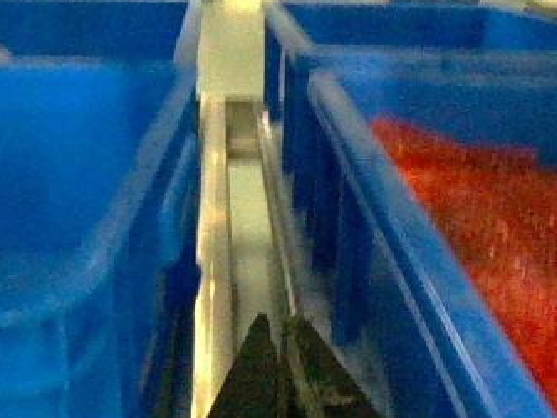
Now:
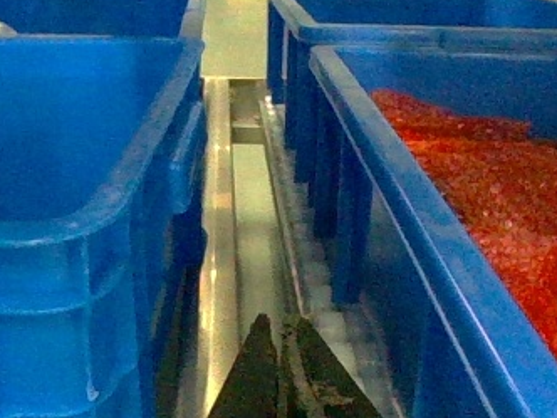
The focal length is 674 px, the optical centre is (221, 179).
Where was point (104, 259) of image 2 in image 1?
[85, 328]
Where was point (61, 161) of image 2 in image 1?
[50, 192]
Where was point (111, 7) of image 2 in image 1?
[105, 25]
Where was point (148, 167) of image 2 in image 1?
[136, 217]
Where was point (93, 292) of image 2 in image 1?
[72, 367]
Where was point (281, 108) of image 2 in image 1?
[278, 128]
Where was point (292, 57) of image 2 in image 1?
[290, 84]
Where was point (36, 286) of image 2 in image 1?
[9, 363]
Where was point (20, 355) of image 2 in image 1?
out of view
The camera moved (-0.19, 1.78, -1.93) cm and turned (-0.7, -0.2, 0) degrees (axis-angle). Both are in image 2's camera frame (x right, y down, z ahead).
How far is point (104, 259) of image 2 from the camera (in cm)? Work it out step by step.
In image 1: (85, 328)
Lens distortion: small
Without the rotation = (85, 328) rotated by (0.7, 0.2, 0) degrees = (88, 319)
Parallax in y = 319 - 259 = 60 px
Pixels from centre = 319 - 179 = 140 px
Depth = (focal length * move down - pixels from centre * move ahead) / parallax = (674 * 1.78 - 140 * (-1.93)) / 60 = (1199.72 - (-270.2)) / 60 = 1469.92 / 60 = 24.5 cm
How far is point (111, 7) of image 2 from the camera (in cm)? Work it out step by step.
In image 1: (105, 25)
Lens distortion: small
Without the rotation = (105, 25) rotated by (0.7, 0.2, 0) degrees = (107, 16)
Parallax in y = 16 - 7 = 9 px, too small to triangulate
Depth by eye ≈ 97.6 cm
